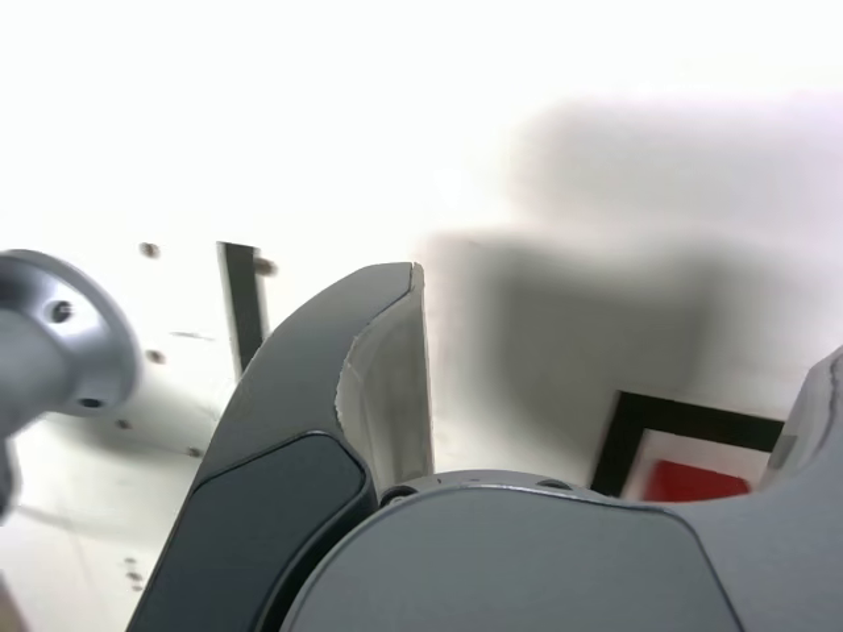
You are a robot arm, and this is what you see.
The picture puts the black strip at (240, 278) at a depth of 9.8 inches.
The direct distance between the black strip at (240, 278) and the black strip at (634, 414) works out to 7.7 inches.
